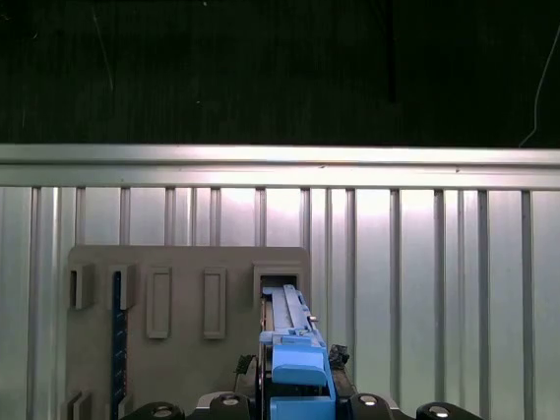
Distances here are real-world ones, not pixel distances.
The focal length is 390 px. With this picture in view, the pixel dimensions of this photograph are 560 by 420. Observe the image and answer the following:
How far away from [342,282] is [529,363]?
18.1 centimetres

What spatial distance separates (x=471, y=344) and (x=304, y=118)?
892 millimetres

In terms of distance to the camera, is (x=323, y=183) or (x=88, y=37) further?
(x=88, y=37)

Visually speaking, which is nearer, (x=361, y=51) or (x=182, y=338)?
(x=182, y=338)

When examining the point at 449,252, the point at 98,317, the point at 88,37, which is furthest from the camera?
the point at 88,37

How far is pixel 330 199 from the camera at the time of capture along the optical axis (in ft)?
1.14

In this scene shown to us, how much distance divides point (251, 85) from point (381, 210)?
2.922 ft

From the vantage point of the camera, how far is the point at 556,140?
119.4 cm

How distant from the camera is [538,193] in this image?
0.35 meters

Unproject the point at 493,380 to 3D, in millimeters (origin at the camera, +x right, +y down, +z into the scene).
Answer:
(188, 150, 347)

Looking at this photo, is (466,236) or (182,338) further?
(466,236)

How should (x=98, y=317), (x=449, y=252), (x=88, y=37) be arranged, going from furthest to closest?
1. (x=88, y=37)
2. (x=449, y=252)
3. (x=98, y=317)

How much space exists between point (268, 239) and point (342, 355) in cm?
18.8

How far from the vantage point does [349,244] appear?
347 millimetres

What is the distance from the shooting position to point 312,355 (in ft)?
0.44

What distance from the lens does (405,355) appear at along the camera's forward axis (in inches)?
13.55

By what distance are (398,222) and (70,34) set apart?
1182 mm

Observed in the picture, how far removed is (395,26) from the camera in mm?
1176

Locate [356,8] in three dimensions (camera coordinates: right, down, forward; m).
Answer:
(0.231, -0.608, 1.170)

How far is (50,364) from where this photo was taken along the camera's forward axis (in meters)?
0.33

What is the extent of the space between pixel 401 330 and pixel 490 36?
1191mm

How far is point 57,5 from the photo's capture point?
1.11m

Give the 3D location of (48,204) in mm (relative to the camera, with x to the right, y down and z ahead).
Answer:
(-203, -5, 333)
